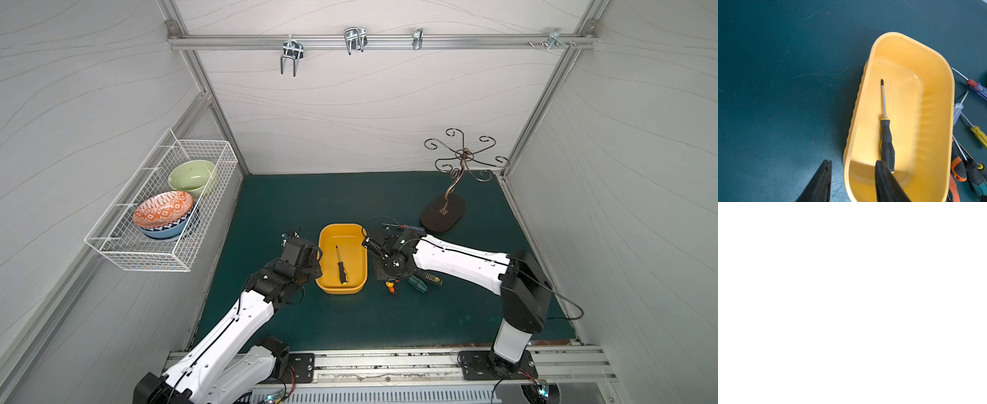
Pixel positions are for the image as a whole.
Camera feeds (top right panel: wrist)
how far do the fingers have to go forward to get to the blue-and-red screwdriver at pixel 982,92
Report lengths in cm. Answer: 21.8cm
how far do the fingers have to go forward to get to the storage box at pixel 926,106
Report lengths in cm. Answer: 14.6cm
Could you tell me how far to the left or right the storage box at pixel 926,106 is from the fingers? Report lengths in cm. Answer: right 14.3cm
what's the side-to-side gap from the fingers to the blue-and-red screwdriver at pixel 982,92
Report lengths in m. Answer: right 0.325m
